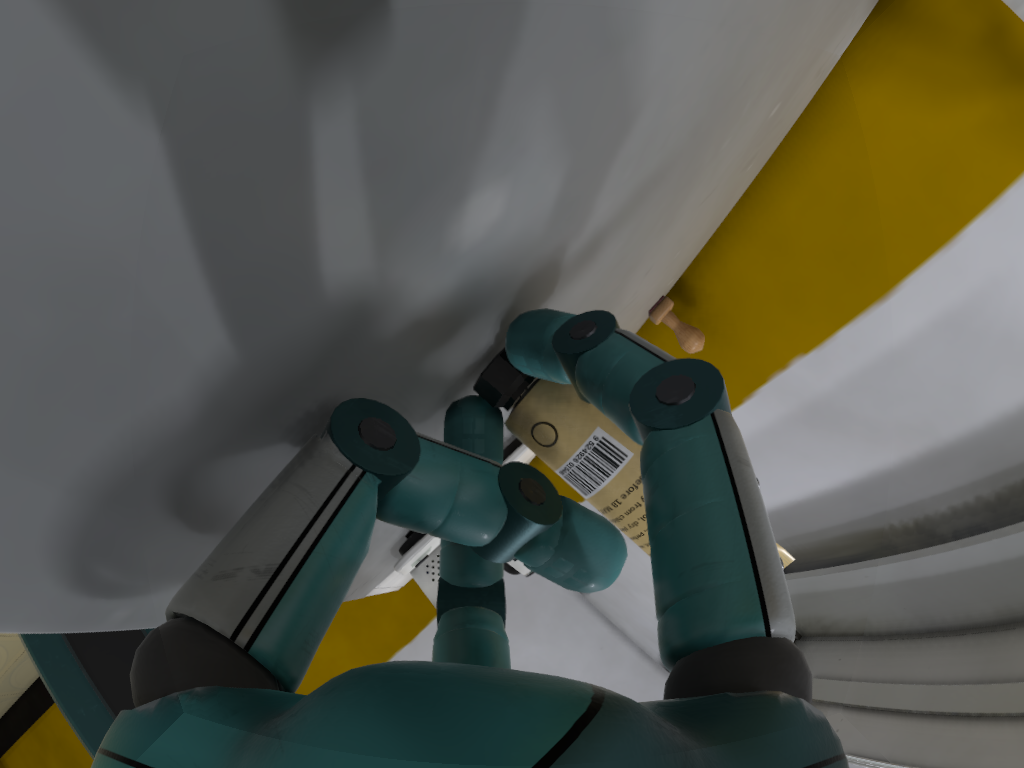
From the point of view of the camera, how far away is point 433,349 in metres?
0.11

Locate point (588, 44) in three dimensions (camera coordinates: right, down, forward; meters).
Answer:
(0.012, -0.051, 0.060)

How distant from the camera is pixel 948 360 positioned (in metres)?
0.34

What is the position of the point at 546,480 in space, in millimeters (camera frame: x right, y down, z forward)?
(8, 22, 107)

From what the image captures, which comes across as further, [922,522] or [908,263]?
[922,522]

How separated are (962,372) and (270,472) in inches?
21.61

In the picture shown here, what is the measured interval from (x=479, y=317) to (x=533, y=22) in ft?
0.25

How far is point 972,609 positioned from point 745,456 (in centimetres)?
68.8

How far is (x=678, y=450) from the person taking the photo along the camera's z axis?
0.241 feet

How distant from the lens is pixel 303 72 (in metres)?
0.03

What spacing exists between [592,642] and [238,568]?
215.0cm

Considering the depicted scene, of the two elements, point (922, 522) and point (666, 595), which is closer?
point (666, 595)

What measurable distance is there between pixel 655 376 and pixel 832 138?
0.40m

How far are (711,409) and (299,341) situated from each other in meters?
0.07

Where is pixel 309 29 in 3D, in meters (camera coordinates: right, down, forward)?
(-0.017, -0.029, 0.030)

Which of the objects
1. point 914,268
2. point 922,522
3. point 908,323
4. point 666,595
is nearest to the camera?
point 666,595

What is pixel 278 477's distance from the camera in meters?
0.07

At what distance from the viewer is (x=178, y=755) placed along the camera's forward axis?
1.07 inches

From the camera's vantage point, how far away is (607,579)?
10.2cm

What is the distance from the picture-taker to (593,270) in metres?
0.18

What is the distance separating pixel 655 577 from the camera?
6.5 centimetres

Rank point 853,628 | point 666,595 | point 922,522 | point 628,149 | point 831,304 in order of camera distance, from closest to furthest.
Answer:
point 666,595 → point 628,149 → point 831,304 → point 922,522 → point 853,628
